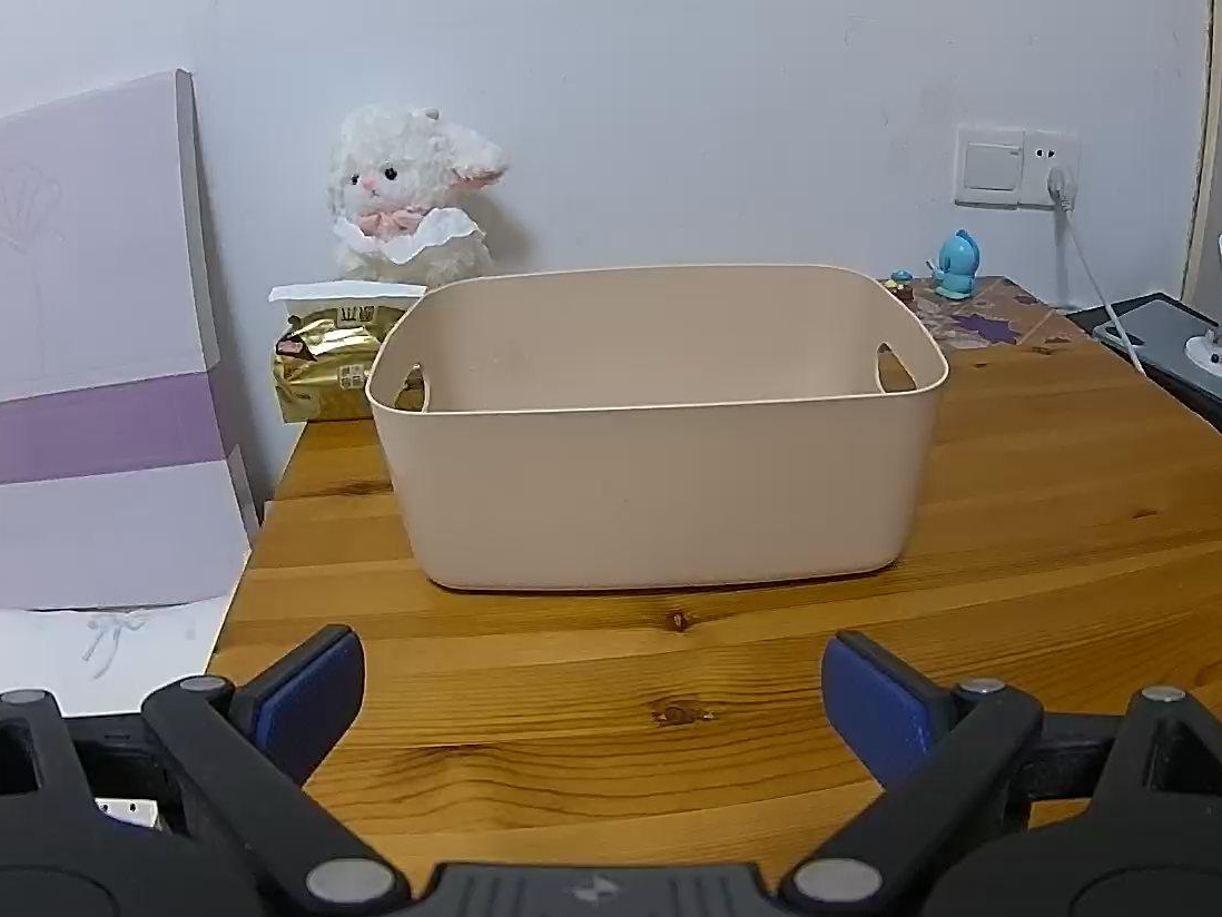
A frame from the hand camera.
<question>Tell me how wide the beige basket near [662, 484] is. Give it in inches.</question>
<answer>Close to 10.8 inches.</answer>
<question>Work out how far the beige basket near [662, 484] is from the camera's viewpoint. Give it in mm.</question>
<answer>Looks like 397 millimeters.</answer>
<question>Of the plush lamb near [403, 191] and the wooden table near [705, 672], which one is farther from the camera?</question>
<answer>The plush lamb is the more distant one.</answer>
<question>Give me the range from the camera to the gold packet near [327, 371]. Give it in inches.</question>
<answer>The depth is 24.9 inches.</answer>
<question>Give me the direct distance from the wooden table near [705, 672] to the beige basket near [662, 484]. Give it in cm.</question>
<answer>9.4 centimeters or so.</answer>
